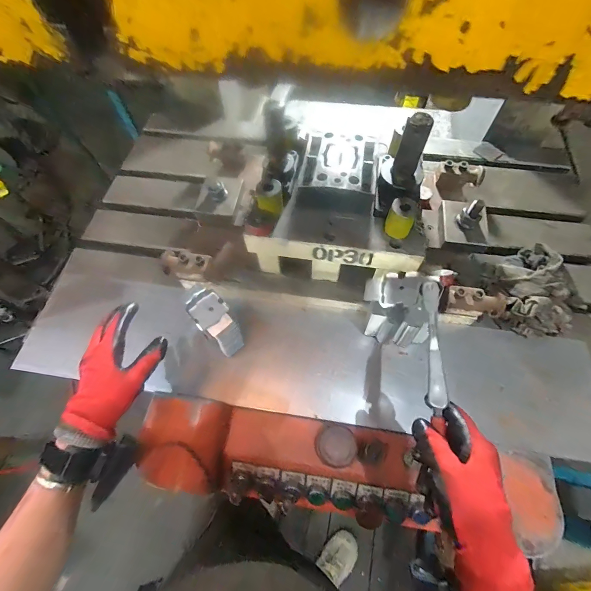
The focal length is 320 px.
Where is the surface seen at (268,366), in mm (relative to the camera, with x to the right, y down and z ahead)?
(-48, 125, 557)

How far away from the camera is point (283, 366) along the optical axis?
558 millimetres

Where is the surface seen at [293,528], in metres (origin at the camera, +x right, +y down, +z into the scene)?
(-0.007, 0.773, 1.049)

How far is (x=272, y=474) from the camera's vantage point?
1.624 feet

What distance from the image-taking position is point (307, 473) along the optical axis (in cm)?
49.4

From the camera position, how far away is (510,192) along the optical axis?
70.8cm

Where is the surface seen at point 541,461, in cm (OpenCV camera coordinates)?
(34.5, 23.2, 44.3)

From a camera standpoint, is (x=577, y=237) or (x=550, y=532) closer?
(x=550, y=532)

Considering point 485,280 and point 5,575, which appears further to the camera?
point 485,280

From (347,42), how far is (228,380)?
0.49 meters

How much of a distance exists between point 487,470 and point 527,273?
41.1 cm

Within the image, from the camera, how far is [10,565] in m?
0.30

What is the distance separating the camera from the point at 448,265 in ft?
1.93

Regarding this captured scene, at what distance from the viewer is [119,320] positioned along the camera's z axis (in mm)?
418

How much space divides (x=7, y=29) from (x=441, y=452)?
439 millimetres

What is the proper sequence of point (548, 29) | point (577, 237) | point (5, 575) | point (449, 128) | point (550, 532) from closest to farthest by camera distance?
point (548, 29) < point (5, 575) < point (550, 532) < point (577, 237) < point (449, 128)

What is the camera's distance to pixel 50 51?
0.18 m

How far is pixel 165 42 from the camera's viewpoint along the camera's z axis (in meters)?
0.17

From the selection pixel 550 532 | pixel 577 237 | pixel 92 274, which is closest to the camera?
pixel 550 532

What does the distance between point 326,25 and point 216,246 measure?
535 mm

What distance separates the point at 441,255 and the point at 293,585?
537 millimetres

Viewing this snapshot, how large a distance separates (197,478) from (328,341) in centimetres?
29.6

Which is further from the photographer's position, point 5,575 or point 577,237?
point 577,237
